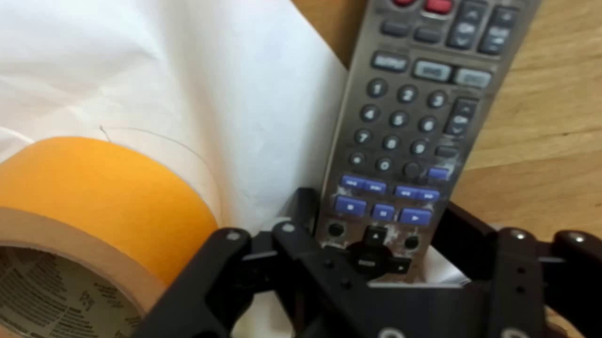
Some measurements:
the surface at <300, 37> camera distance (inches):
5
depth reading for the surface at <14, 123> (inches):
6
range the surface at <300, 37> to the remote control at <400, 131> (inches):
2
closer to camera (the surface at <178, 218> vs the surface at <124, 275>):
surface at <124, 275>
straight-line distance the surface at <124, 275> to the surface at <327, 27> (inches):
5
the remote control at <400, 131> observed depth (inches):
5
